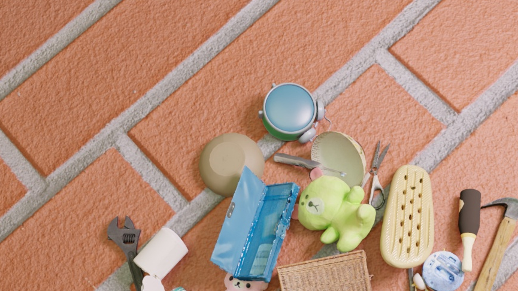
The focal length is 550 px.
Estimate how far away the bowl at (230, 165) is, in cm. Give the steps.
Edge pixels: (202, 180), (257, 144)
Real size across the view ≈ 14.9 cm
Size in the image = √((257 - 202)² + (180 - 144)²) = 66 px
Depth = focal length × real size / size in the image = 550 × 14.9 / 66 = 124.2 cm
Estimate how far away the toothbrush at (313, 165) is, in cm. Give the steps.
Edge pixels: (273, 157), (345, 172)
Real size across the view ≈ 16.5 cm
Size in the image = √((345 - 273)² + (172 - 157)²) = 74 px
Depth = focal length × real size / size in the image = 550 × 16.5 / 74 = 122.6 cm
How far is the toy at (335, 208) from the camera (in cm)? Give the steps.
Edge pixels: (301, 193), (371, 229)
Real size across the view ≈ 16.9 cm
Size in the image = √((371 - 301)² + (229 - 193)²) = 79 px
Depth = focal length × real size / size in the image = 550 × 16.9 / 79 = 117.7 cm
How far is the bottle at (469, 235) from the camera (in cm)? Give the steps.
Edge pixels: (470, 189), (466, 272)
Real size across the view ≈ 17.9 cm
Size in the image = √((470 - 466)² + (272 - 189)²) = 83 px
Depth = focal length × real size / size in the image = 550 × 17.9 / 83 = 118.6 cm
